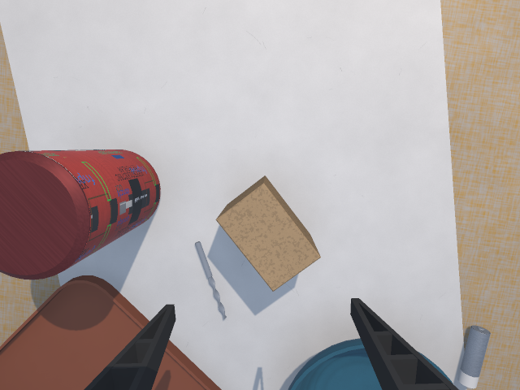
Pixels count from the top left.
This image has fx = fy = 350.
The fingertips would come level with the can after a forward move of 5.3cm.
In the eye-in-hand camera, the up/down gap between the gripper's aim and point x=22, y=149 is 3.4cm up.
Measured at the fingertips, my distance to the drill bit is 17.7cm.
From the hand camera's perspective, the battery is offset from the gripper centerline by 13.2cm down.
From the end effector fingertips to the box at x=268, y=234 it is 10.4cm.
To aim the arm at point x=136, y=58, jog it 9.8cm left and 10.6cm up.
Measured from the camera, the battery is 28.9cm away.
The end effector points straight at the can after shifting 9.3cm left and 2.3cm up.
